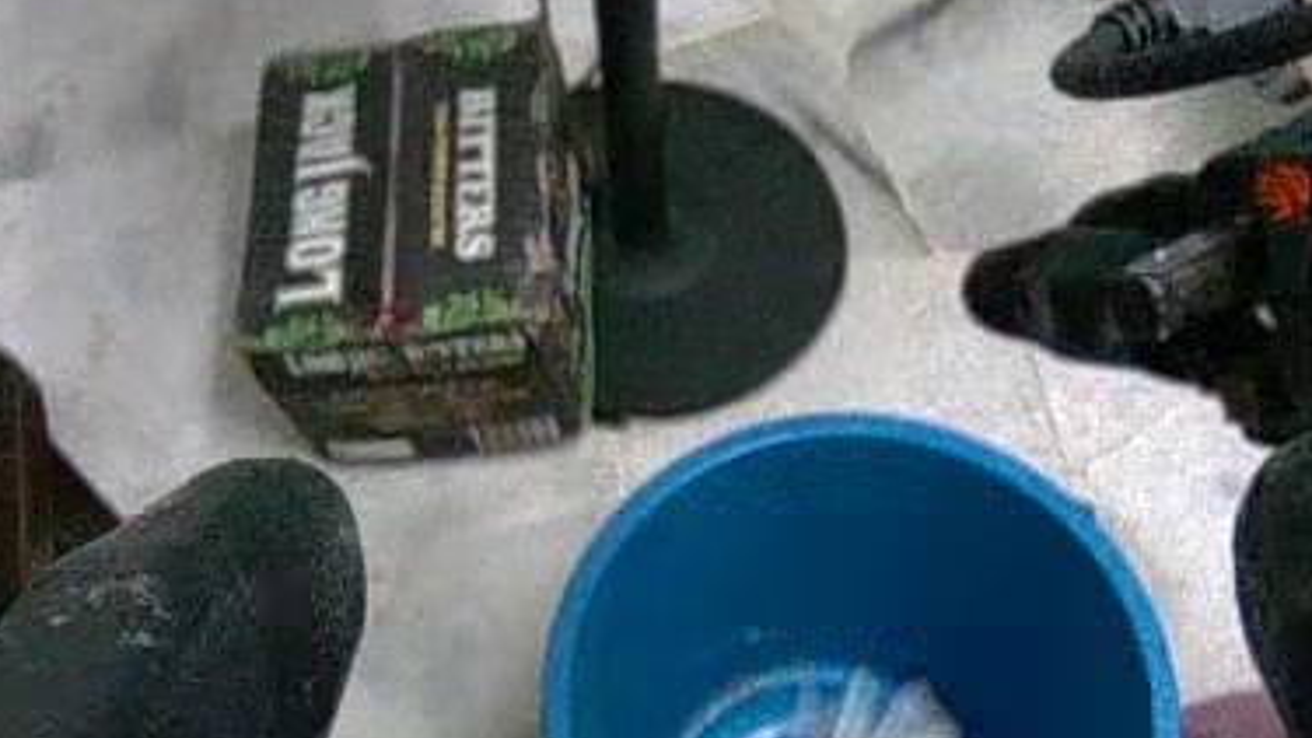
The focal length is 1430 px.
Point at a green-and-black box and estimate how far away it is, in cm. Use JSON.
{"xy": [411, 309], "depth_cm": 80.5}
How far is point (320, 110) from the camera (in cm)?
87.3
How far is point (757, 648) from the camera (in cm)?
81.6
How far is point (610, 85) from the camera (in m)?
0.857
